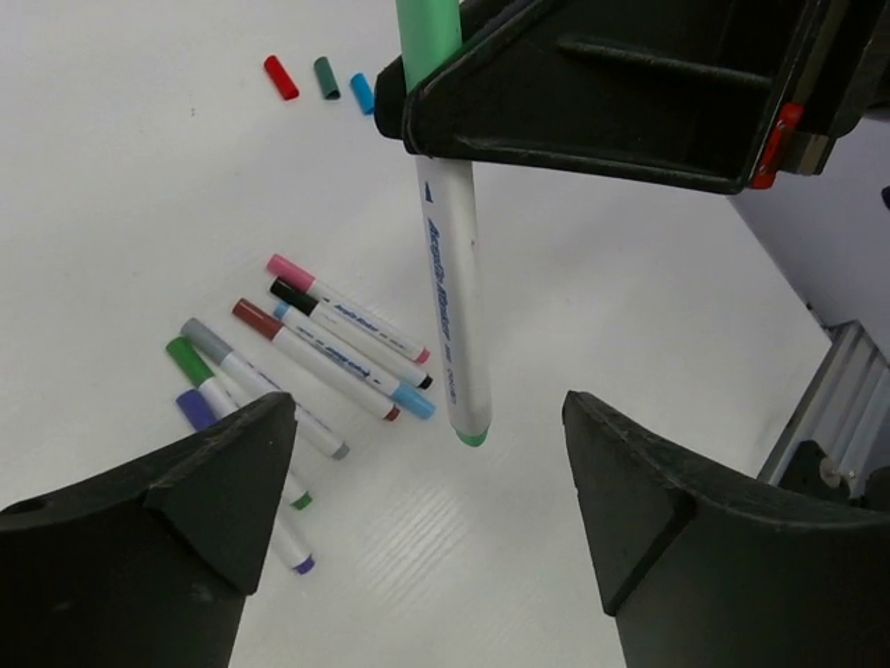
My fingers vs the green cap at [187, 358]: how far apart, left to right (centimetres)?
Answer:
14.4 centimetres left.
My fingers vs the red cap at [245, 309]: how far apart, left to right (centimetres)?
Answer:
11.8 centimetres left.
My fingers vs the blue cap at [406, 395]: how far apart, left to right (centimetres)?
Answer:
2.2 centimetres left.
find the forward offset of the blue cap at [406, 395] from the fingertips along the gripper's pointing direction
Measure in centimetres.
Answer:
11.9 centimetres.
